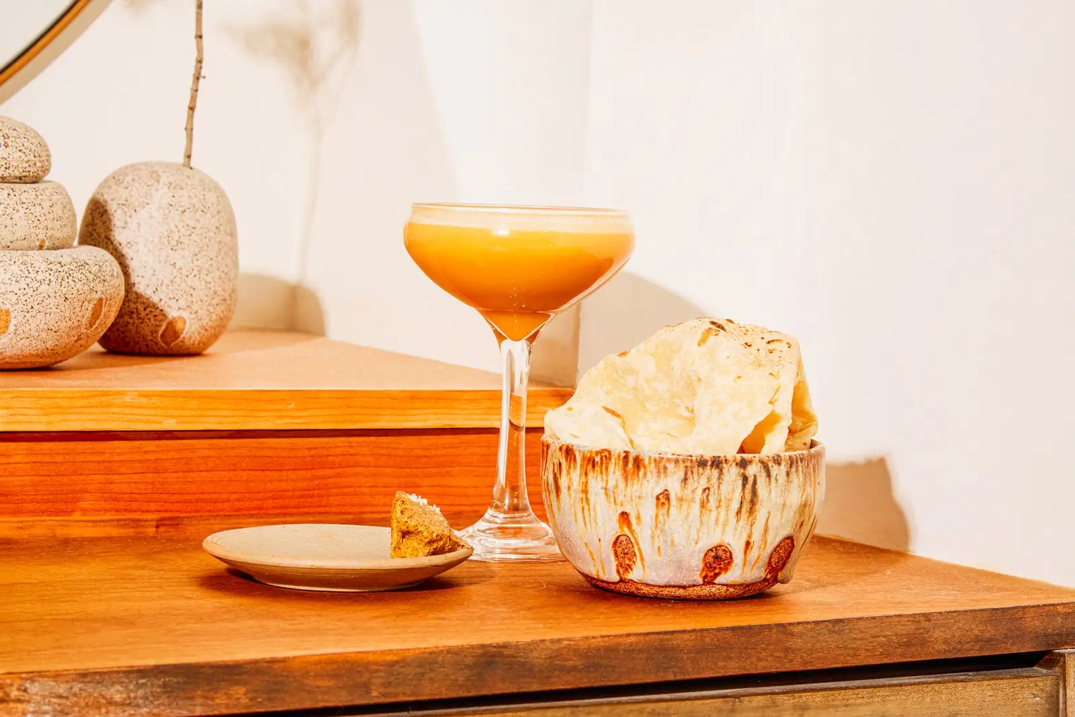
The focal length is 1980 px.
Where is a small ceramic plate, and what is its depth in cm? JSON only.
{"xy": [325, 558], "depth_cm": 79.4}
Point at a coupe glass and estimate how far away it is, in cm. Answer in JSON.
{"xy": [516, 314], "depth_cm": 90.7}
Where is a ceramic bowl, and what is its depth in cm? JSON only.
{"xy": [682, 517], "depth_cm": 78.6}
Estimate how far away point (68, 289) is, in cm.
103.1
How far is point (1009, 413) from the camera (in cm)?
87.0
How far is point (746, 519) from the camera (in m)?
0.787
